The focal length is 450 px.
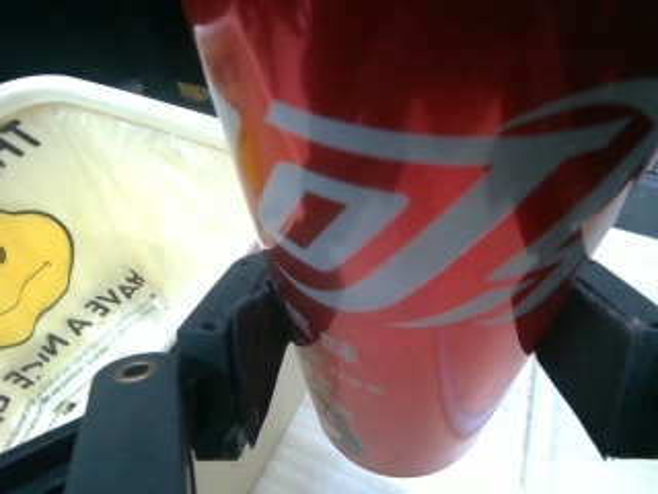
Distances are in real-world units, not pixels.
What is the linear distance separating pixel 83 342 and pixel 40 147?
0.12 metres

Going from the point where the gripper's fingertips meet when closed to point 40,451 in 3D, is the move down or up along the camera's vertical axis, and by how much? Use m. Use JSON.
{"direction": "down", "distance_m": 0.020}

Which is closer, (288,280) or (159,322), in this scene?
(288,280)

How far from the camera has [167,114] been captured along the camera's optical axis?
0.20 metres

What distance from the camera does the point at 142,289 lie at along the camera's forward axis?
11.81 inches

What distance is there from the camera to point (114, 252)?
284 mm

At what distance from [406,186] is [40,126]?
0.24 meters

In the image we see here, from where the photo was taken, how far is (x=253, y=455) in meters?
0.22

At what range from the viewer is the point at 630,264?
0.31 m

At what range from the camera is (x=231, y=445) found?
75 millimetres

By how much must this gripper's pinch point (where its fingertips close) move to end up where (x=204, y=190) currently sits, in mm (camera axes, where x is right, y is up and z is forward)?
(-78, 34, 109)

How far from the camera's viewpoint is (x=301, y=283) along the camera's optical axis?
6.5cm

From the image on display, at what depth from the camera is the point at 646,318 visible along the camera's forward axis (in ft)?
0.22

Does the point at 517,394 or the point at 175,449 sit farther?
the point at 517,394

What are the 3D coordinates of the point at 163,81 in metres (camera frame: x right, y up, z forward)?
(-0.544, 0.550, 1.532)

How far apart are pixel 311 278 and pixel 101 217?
24.1cm

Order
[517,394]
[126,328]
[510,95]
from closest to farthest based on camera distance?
[510,95] → [517,394] → [126,328]

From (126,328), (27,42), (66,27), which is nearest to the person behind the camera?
(126,328)

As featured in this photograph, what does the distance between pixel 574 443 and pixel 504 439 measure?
3.8 cm

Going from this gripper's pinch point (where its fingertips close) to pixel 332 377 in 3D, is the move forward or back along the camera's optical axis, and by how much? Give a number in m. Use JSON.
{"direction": "back", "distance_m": 0.031}

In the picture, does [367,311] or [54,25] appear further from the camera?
[54,25]

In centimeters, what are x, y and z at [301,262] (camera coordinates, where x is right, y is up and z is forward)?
(-0.4, -0.2, 6.1)

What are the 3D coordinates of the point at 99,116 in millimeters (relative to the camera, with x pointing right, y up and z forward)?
(-108, 62, 221)

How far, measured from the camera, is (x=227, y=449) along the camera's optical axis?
0.07m

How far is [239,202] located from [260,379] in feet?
0.46

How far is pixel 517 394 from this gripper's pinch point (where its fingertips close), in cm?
18.5
